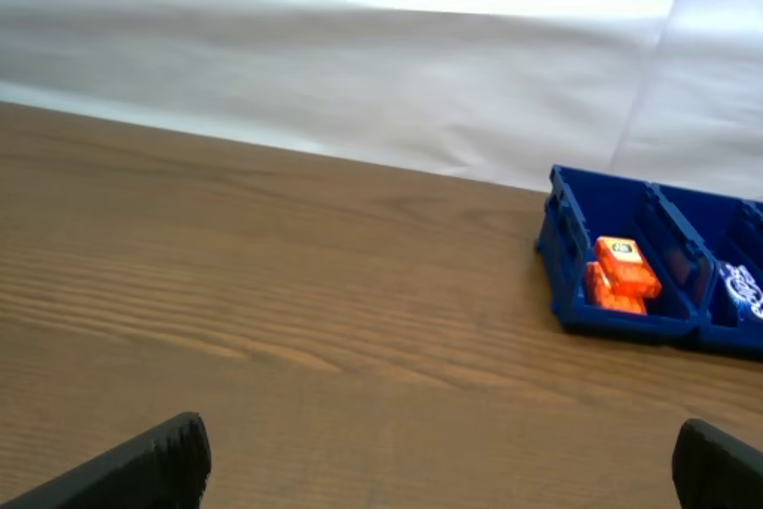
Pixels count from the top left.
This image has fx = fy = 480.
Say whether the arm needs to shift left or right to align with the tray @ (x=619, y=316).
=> right
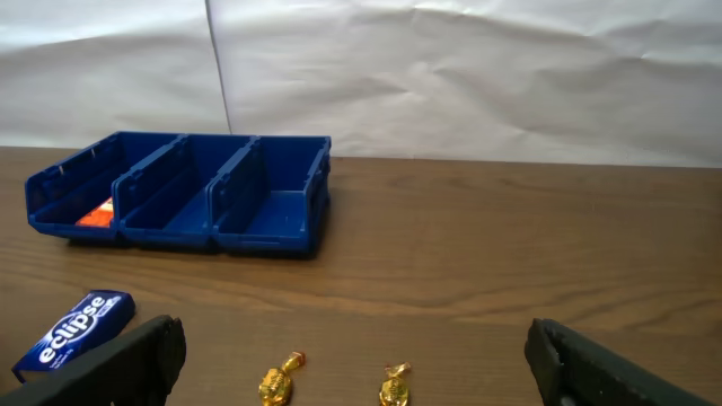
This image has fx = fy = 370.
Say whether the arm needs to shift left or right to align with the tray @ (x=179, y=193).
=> left
